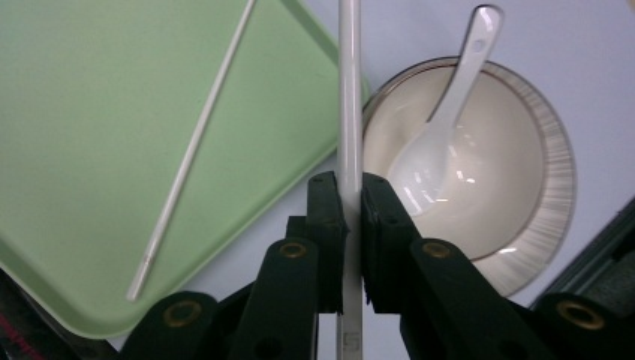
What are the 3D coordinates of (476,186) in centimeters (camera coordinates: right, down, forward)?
(11.5, 0.4, 23.2)

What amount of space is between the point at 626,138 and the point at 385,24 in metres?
0.234

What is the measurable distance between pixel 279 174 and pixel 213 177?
0.047m

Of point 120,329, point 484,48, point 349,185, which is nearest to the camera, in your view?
point 349,185

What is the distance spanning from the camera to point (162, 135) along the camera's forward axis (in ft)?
0.750

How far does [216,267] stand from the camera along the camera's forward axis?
0.234 metres

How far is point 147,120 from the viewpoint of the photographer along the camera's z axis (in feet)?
0.745

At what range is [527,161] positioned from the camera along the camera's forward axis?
0.199 m

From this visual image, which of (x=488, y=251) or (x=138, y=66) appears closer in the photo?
(x=488, y=251)

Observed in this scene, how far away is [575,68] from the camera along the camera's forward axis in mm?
275

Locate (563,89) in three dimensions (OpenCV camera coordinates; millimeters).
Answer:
(210, -77, 273)

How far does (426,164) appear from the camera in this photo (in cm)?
22.2

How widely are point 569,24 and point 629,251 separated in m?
0.202

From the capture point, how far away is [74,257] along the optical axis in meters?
0.220

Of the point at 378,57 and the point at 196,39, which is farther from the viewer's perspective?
the point at 378,57

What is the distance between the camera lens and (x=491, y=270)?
0.249 meters

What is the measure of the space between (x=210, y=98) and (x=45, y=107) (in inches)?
4.29

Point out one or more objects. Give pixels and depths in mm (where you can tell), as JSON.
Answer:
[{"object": "white bowl", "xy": [485, 173], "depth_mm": 227}, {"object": "white chopstick", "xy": [348, 90]}, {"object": "white spoon", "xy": [441, 128], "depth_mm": 205}, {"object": "green tray", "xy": [74, 113], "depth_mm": 221}]
